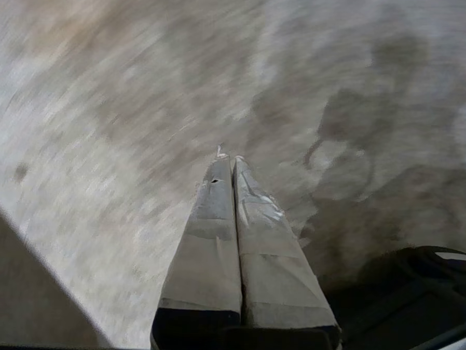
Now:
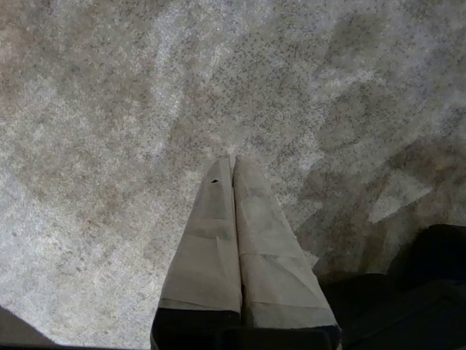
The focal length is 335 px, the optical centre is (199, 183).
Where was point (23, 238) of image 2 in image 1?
[77, 176]
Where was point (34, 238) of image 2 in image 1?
[88, 178]
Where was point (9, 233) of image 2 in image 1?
[64, 167]
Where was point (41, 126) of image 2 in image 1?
[135, 65]
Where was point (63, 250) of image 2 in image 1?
[114, 195]
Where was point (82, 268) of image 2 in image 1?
[128, 220]
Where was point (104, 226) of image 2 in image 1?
[164, 180]
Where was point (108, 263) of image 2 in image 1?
[156, 220]
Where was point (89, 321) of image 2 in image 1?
[116, 278]
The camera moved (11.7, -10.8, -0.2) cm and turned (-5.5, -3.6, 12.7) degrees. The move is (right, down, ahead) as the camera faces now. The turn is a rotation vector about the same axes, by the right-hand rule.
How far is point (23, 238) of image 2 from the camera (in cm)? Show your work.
Match in image 1: (77, 176)
Lens distortion: small
Corrected for the turn = (77, 176) rotated by (5.5, 3.6, -12.7) degrees = (98, 169)
Parallax in x = 98 - 23 = 75 px
Pixels from centre = 98 - 199 = -101 px
Depth = (focal length × move right - pixels from centre × move ahead) / parallax = (335 × 11.7 - (-101) × (-0.2)) / 75 = (3919.5 - 20.2) / 75 = 3899.3 / 75 = 52.0 cm
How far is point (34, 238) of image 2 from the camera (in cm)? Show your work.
Match in image 1: (88, 178)
Lens distortion: small
Corrected for the turn = (88, 178) rotated by (5.5, 3.6, -12.7) degrees = (109, 168)
Parallax in x = 109 - 34 = 75 px
Pixels from centre = 109 - 199 = -90 px
Depth = (focal length × move right - pixels from centre × move ahead) / parallax = (335 × 11.7 - (-90) × (-0.2)) / 75 = (3919.5 - 18) / 75 = 3901.5 / 75 = 52.0 cm
